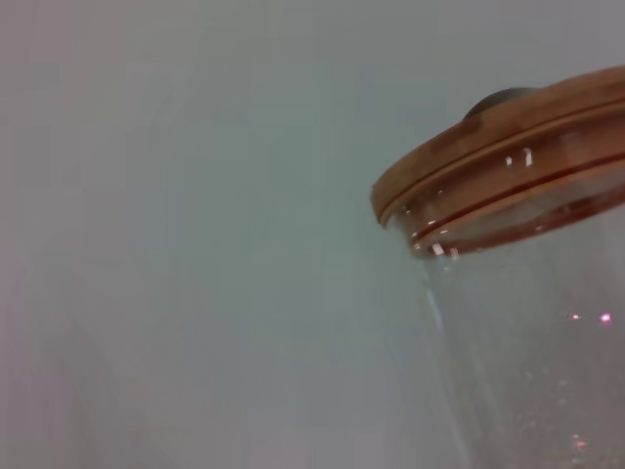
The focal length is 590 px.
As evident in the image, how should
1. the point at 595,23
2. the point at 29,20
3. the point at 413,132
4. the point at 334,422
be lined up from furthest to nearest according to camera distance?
the point at 29,20 → the point at 334,422 → the point at 413,132 → the point at 595,23

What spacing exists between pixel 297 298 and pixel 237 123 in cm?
20.8

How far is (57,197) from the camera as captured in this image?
881mm

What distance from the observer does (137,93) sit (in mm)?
752

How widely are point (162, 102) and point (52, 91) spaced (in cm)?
24.4

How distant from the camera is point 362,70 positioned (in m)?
0.443

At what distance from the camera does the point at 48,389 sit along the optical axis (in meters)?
0.946

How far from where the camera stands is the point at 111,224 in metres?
0.809

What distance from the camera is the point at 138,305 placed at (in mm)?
789

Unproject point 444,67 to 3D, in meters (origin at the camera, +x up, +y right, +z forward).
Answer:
(0.114, 0.085, 0.402)

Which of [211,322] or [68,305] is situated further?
[68,305]

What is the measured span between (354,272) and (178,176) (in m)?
0.286

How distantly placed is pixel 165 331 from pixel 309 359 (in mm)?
244

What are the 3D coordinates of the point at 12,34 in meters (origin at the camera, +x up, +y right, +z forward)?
(0.310, -0.471, 0.915)

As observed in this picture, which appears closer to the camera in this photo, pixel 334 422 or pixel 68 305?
pixel 334 422

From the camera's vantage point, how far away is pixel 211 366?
2.304ft

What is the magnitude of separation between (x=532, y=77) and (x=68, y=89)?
2.267ft

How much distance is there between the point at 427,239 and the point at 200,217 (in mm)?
476

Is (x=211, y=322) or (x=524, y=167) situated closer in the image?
(x=524, y=167)

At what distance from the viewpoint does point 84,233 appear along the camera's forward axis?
2.781 feet

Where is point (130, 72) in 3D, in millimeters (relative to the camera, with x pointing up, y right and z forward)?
(207, -238, 753)

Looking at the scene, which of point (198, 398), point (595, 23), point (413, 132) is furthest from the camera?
point (198, 398)

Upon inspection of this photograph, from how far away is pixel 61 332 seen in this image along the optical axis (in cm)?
91.1
